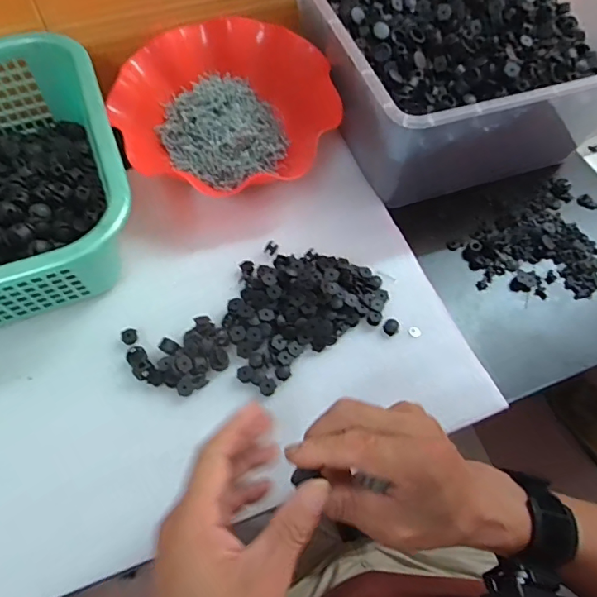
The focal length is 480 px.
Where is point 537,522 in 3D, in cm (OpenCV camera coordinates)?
(15.4, 14.5, 31.2)

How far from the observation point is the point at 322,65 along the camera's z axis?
49.7 cm

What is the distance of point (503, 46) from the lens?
452mm

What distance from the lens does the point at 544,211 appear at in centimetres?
52.9

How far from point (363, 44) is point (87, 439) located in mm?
429

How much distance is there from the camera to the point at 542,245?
49.8 cm

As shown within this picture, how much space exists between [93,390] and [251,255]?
0.18m

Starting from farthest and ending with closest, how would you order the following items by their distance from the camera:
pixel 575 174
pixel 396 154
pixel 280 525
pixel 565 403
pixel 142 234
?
pixel 565 403, pixel 575 174, pixel 142 234, pixel 396 154, pixel 280 525

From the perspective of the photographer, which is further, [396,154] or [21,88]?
[21,88]

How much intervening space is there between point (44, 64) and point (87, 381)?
33.6 cm

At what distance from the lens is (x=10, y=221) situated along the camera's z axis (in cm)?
39.4

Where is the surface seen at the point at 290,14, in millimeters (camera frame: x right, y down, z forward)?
(-9, -334, 567)

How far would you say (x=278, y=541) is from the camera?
0.25 metres

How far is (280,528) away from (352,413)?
0.244 ft

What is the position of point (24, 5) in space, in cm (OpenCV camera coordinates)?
(-26.9, -28.8, 47.5)

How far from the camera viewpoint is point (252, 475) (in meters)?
0.33

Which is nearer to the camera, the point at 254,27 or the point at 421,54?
the point at 421,54

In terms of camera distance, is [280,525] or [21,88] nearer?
[280,525]

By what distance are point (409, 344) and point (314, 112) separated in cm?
26.4

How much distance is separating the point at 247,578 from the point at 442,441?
0.13 metres

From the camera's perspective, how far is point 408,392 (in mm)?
420

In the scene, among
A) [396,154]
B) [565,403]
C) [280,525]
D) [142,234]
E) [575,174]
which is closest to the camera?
[280,525]

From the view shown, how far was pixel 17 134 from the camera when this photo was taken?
534 millimetres
